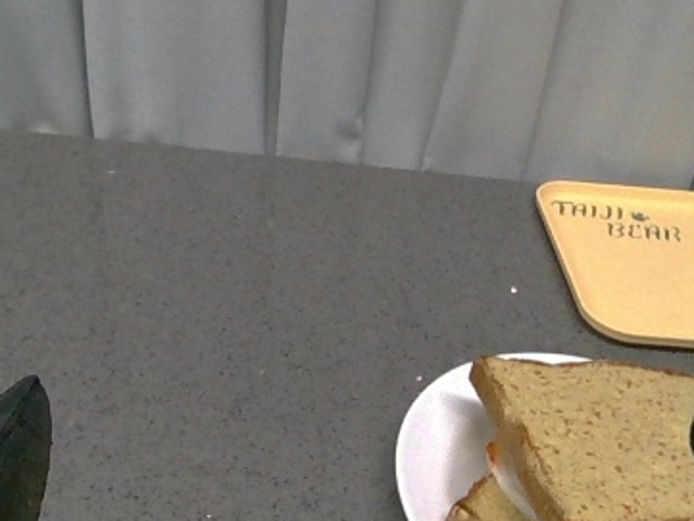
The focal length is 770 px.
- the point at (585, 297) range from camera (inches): 23.0
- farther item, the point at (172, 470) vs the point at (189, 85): point at (189, 85)
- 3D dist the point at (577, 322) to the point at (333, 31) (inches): 12.8
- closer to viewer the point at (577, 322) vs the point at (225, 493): point at (225, 493)
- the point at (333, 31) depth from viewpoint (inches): 26.8
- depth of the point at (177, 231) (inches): 24.8
